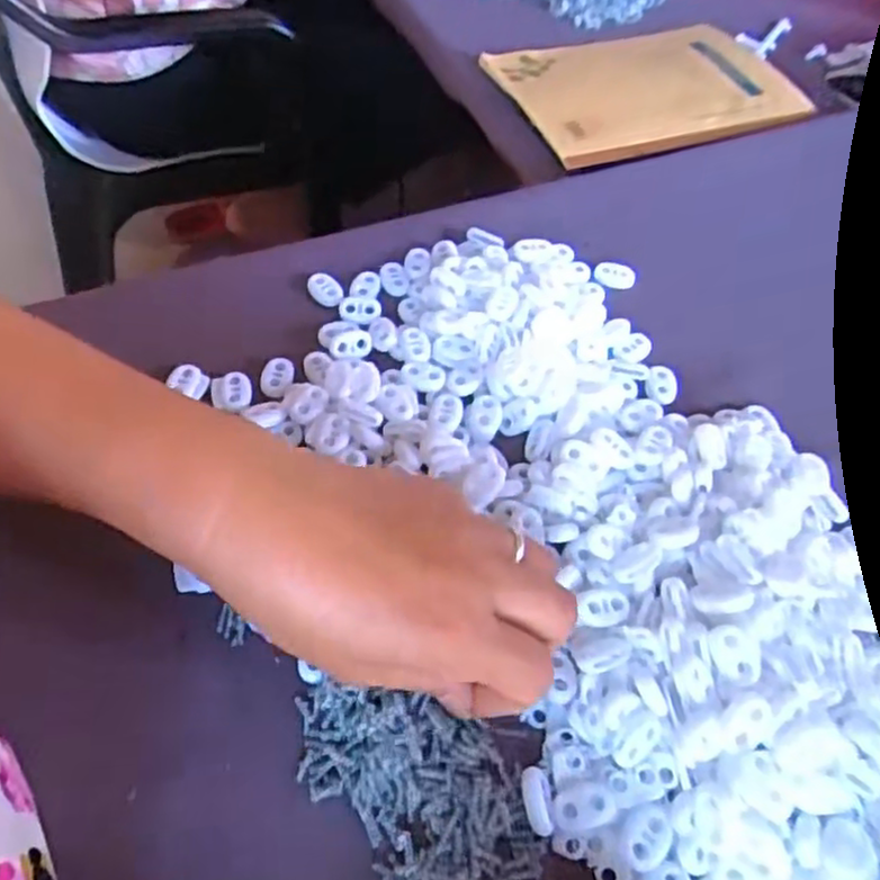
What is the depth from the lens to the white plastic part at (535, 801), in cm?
27.9
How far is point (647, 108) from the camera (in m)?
0.570
